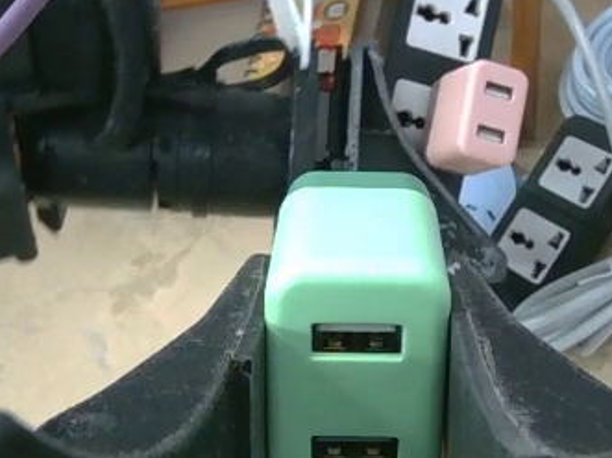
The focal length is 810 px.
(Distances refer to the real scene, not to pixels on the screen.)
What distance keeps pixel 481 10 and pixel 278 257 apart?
271 millimetres

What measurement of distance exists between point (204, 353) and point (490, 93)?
9.57 inches

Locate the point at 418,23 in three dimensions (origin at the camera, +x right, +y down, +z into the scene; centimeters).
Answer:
(5.0, -9.1, 34.9)

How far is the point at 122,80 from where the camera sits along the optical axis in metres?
0.304

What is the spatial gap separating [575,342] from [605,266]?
4.4 cm

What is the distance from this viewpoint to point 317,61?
331 millimetres

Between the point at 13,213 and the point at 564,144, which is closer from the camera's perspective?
the point at 13,213

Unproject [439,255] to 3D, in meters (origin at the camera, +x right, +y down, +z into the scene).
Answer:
(0.020, 0.004, 0.116)

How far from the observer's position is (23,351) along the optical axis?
628 millimetres

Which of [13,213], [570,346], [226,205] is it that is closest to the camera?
[13,213]

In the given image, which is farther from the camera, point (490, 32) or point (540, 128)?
point (540, 128)

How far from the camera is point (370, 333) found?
111mm

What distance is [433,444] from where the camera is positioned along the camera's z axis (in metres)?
0.114

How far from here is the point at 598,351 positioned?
0.444 m

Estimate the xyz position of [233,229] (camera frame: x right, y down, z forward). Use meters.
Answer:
(-0.051, 0.000, 0.598)

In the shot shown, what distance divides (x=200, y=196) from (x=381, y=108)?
0.279 feet

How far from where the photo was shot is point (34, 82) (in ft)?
0.980

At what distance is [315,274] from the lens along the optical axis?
109mm

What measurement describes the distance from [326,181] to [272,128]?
195 millimetres

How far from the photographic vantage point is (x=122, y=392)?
0.284 feet

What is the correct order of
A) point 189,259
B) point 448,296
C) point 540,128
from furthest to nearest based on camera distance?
1. point 189,259
2. point 540,128
3. point 448,296

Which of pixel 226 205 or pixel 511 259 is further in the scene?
pixel 511 259

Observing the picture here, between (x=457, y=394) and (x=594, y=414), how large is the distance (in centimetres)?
2.6
